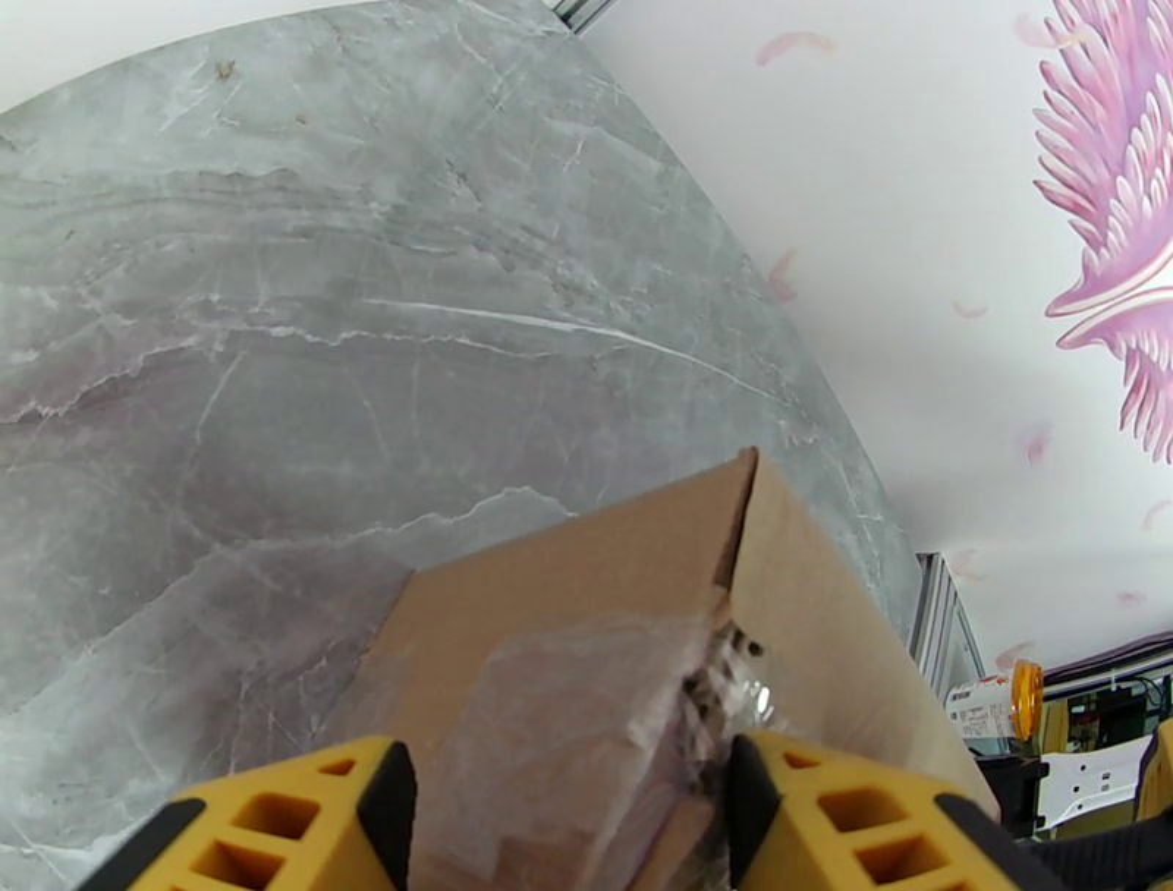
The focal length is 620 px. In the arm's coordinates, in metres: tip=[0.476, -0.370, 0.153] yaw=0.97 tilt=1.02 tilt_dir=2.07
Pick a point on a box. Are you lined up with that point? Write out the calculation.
Box: pixel (588, 588)
Spot straight below the gripper: (587, 761)
Gap right in the image: about 0.020 m
Gap up in the image: about 0.036 m
Image right, in the arm's axes = (cos(yaw), sin(yaw)) = (cos(0.97), sin(0.97)) = (0.565, 0.825)
Image up, in the arm's axes = (-sin(yaw), cos(yaw)) = (-0.825, 0.565)
Move = gap right * image right + gap up * image up = 0.020 * (0.565, 0.825) + 0.036 * (-0.825, 0.565) = (-0.018, 0.037) m
Goal = tip + move = (0.476, -0.370) + (-0.018, 0.037) = (0.458, -0.333) m
Distance to move = sqrt((-0.018)^2 + 0.037^2) = 0.041 m
Lined up (within 0.02 m)? 0.041 >= 0.02, so no
